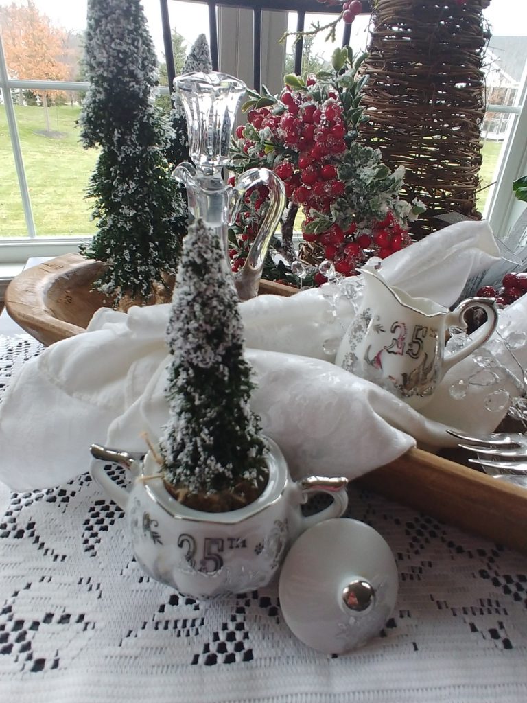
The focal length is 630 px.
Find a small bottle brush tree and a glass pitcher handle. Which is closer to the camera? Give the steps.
Small bottle brush tree: pixel (208, 386), depth ≈ 31.8 cm
Glass pitcher handle: pixel (265, 227), depth ≈ 52.7 cm
Comparison: 31.8 < 52.7
Closer: small bottle brush tree
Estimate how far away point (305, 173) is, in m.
0.559
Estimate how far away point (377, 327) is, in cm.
43.0
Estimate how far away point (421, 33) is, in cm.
56.5
